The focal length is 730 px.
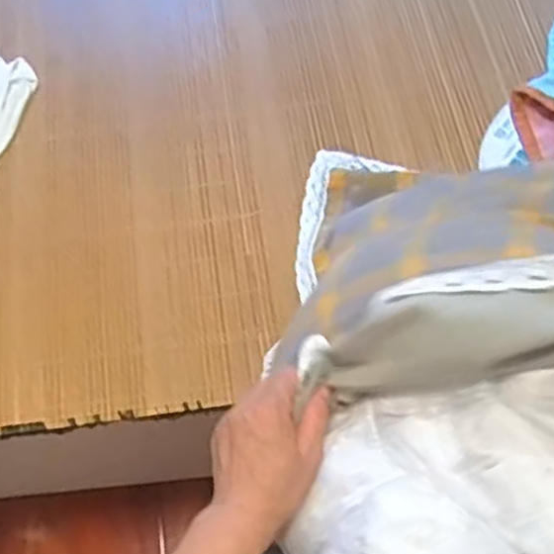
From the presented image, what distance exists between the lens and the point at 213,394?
2.435 feet

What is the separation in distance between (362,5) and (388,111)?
0.179 meters

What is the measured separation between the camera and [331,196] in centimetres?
83.5

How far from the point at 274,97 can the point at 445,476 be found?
0.571 metres

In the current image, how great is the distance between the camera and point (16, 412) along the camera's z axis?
2.411 ft

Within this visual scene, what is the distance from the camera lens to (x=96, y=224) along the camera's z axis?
2.746 ft

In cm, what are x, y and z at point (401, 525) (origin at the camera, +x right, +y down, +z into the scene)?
(7.8, 15.7, 46.3)

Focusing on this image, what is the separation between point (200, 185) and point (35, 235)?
7.88 inches

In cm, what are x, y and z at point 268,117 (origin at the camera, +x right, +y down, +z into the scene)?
(-1.1, -19.5, 89.8)

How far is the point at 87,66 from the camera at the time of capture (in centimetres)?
93.7

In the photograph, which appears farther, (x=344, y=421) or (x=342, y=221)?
(x=342, y=221)

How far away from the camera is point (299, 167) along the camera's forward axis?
2.819 feet

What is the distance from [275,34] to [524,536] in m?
0.710

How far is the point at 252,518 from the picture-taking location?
19.25 inches

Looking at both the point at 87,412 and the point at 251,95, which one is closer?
the point at 87,412

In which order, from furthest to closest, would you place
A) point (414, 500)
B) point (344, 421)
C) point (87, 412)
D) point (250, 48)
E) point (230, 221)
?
point (250, 48) > point (230, 221) > point (87, 412) > point (344, 421) > point (414, 500)

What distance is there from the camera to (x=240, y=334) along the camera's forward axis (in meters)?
0.767

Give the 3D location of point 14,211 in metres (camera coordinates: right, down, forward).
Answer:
(-0.310, -0.078, 0.848)

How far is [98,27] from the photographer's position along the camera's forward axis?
0.966 m

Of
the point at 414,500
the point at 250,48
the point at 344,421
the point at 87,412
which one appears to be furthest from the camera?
the point at 250,48

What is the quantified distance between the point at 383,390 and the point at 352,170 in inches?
14.65

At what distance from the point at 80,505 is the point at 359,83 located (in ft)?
2.360

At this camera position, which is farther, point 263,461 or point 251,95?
point 251,95
